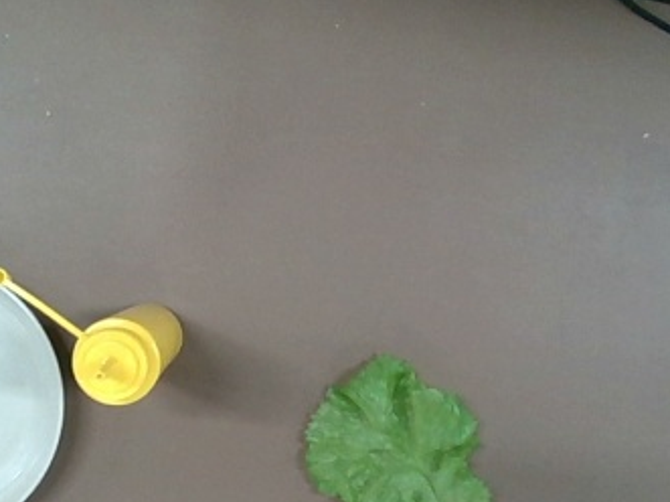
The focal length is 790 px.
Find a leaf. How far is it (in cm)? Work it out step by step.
Pixel: (391, 438)
Edges: (318, 408), (490, 495)
Size in pixels = √((490 - 318)² + (495 - 408)²) = 193 px
Physical size ≈ 14.2 cm
Distance from the camera = focal length × physical size / size in pixels = 790 × 14.2 / 193 = 58.1 cm
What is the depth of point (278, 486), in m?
0.576
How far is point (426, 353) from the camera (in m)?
0.575
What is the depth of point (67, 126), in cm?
55.3
